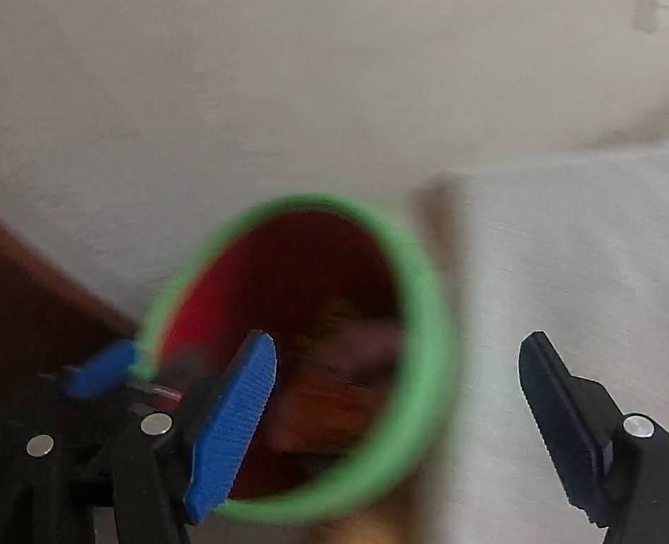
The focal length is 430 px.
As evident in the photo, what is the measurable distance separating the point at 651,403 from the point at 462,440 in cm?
11.3

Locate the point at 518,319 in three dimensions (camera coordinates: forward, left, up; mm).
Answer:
(249, -113, -31)

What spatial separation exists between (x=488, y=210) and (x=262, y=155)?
12.86 inches

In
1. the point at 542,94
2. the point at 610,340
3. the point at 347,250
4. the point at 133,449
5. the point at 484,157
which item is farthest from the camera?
the point at 484,157

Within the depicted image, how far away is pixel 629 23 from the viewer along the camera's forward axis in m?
0.483

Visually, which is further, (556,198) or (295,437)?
(295,437)

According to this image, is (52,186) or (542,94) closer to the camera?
(52,186)

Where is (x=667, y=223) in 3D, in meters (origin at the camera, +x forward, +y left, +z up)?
(0.230, -0.225, 0.029)

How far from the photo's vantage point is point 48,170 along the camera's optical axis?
0.445m

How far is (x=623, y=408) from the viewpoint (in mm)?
195

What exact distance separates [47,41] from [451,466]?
0.516 meters

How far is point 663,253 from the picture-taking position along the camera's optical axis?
223mm

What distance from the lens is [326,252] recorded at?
36.9 centimetres

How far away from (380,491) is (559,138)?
0.662 meters

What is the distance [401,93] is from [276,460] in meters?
0.454

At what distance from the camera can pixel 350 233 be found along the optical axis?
321 mm

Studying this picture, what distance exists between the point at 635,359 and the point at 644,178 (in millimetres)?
141

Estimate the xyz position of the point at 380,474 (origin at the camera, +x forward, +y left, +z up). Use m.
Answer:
(0.218, -0.022, -0.111)

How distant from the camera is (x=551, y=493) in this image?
19.1cm

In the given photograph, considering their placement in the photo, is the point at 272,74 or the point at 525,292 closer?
the point at 525,292

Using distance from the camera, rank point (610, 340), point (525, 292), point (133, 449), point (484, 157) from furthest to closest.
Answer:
point (484, 157), point (525, 292), point (610, 340), point (133, 449)

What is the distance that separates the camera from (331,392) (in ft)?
1.308

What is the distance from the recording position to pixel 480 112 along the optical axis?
56.4 centimetres
